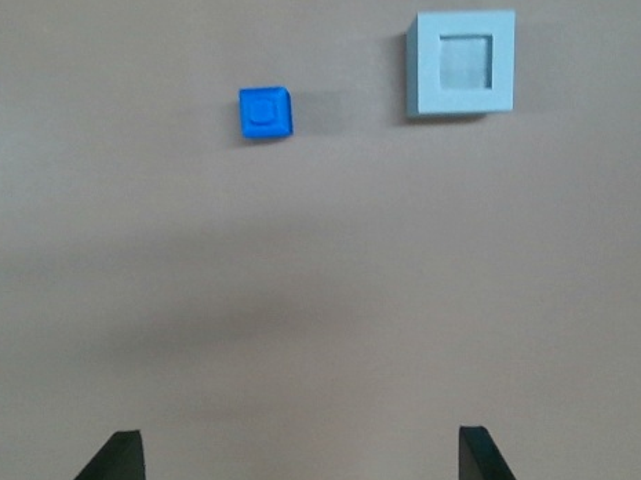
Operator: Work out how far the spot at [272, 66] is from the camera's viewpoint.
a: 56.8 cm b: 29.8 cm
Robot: a
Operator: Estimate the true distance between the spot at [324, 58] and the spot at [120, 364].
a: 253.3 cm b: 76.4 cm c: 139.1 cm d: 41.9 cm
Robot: d
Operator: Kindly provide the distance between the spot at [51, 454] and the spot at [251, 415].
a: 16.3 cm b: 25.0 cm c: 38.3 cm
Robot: b
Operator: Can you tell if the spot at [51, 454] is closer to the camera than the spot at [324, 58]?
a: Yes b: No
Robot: b
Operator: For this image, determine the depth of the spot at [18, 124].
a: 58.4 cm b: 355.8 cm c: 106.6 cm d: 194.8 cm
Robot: a
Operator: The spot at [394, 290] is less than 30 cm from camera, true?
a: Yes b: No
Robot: b
